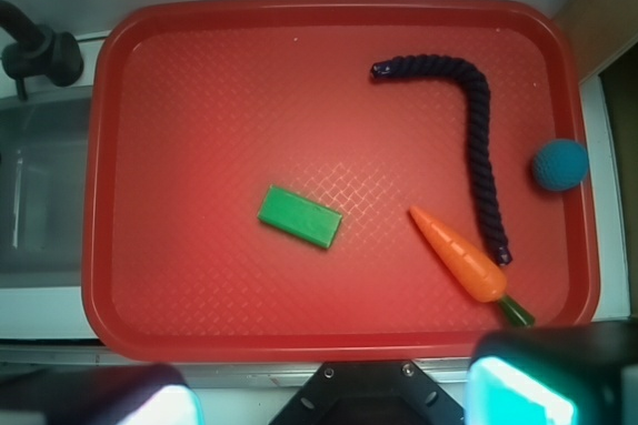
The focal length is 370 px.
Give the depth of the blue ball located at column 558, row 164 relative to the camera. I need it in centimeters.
28.0 cm
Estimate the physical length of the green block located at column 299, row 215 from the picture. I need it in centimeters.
6.1 cm
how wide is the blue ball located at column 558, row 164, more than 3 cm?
yes
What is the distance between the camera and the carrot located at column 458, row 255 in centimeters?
28.5 cm
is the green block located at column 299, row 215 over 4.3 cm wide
no
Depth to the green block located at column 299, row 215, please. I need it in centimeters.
28.6 cm
